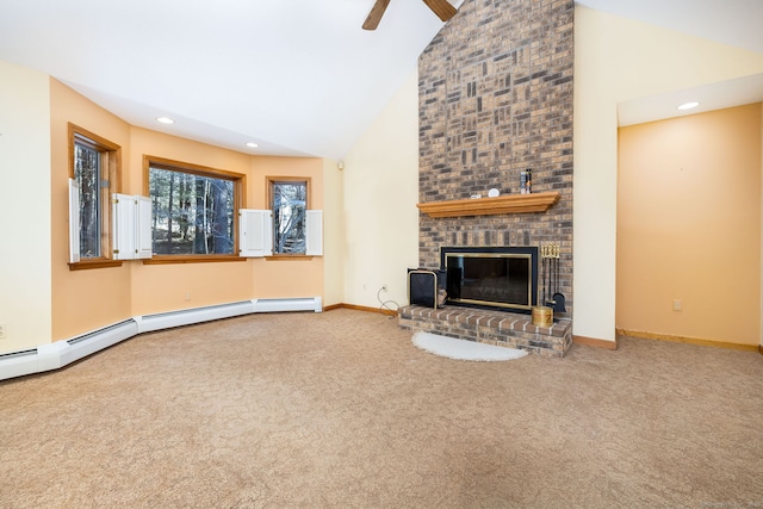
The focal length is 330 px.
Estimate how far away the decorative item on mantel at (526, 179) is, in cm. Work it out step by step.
Edge pixels: (526, 169), (525, 194)
Physical size ~ 27.4 cm
Size in pixels = sqrt((526 - 525)**2 + (194 - 169)**2) = 25 px
Depth = focal length * physical size / size in pixels = 330 * 27.4 / 25 = 361.7 cm
